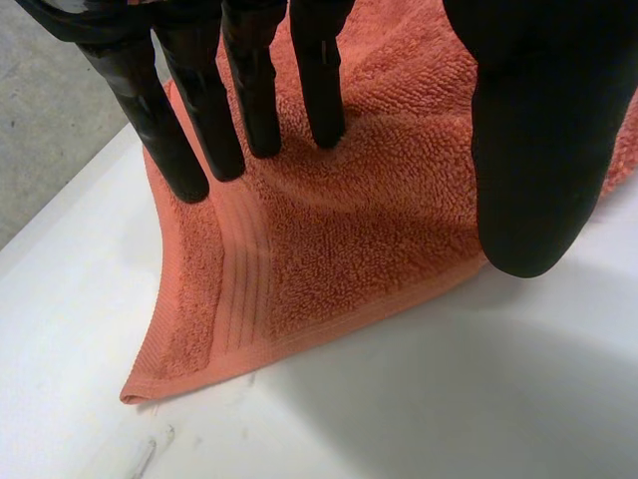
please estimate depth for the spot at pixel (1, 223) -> Roughly 560mm.
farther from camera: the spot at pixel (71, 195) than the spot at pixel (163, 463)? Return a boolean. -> True
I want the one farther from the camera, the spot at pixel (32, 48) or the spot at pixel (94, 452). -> The spot at pixel (32, 48) is the more distant one.
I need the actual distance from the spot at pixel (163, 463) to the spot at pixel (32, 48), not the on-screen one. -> approx 631mm
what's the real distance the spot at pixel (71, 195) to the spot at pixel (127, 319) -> It's about 379mm.
